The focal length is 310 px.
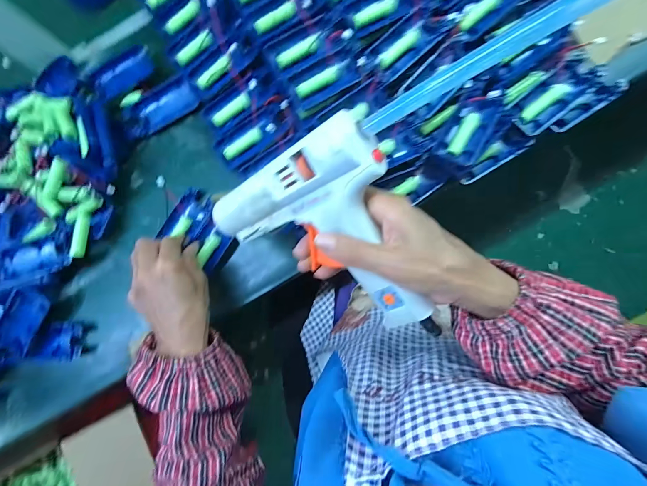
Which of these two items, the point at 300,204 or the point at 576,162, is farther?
the point at 576,162

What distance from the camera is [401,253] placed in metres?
0.211

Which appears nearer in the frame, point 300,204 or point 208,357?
point 300,204

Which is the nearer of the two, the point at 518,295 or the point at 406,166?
the point at 518,295

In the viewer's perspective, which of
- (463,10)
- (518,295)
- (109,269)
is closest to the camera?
(518,295)

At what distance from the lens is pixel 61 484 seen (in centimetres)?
61.4

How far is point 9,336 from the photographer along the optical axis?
1.253 feet

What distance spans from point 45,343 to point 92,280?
0.315ft

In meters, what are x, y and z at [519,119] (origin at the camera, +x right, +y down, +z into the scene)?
(0.219, -0.138, 0.345)

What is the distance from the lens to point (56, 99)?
1.264 ft

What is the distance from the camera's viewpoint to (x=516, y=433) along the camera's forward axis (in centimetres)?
17.2

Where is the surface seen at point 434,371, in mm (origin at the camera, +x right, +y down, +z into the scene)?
(97, 111, 268)

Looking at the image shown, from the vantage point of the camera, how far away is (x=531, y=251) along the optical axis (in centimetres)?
105.2

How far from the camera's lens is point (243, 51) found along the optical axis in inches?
14.43

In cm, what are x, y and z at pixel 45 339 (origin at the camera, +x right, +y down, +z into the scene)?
(-35.6, 12.3, 39.6)

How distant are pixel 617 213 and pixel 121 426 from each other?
144.9cm

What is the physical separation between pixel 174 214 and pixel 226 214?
139 millimetres

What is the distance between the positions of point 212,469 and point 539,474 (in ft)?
0.942

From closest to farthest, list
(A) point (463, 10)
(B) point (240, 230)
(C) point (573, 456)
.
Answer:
1. (C) point (573, 456)
2. (B) point (240, 230)
3. (A) point (463, 10)

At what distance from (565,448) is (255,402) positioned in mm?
1082

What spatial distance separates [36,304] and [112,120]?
244 mm

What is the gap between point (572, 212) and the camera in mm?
1007

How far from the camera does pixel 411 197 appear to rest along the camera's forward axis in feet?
1.202
